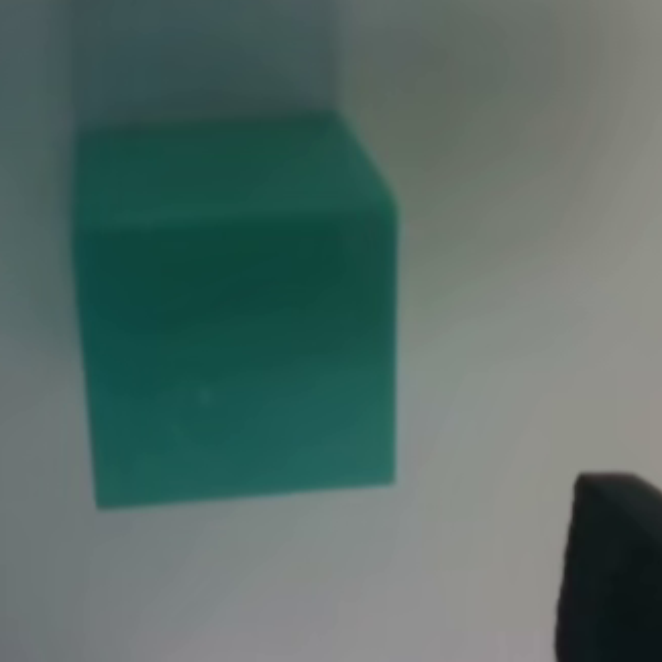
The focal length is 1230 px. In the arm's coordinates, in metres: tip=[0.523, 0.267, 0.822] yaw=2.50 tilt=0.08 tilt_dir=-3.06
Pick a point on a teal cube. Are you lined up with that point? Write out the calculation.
Teal cube: pixel (235, 243)
Spot straight below the gripper: (164, 250)
Error right in the image ~ 0.007 m
Error up in the image ~ 0.016 m
Image right, in the arm's axes = (cos(yaw), sin(yaw)) = (cos(2.50), sin(2.50)) = (-0.801, 0.598)
Image up, in the arm's axes = (-sin(yaw), cos(yaw)) = (-0.598, -0.801)
Move = error right * image right + error up * image up = 0.007 * (-0.801, 0.598) + 0.016 * (-0.598, -0.801) = (-0.015, -0.009) m
New position = tip + move = (0.523, 0.267) + (-0.015, -0.009) = (0.508, 0.258) m
Distance to move = sqrt((-0.015)**2 + (-0.009)**2) = 0.017 m
Lined up (within 0.02 m)? 0.017 < 0.02, so yes
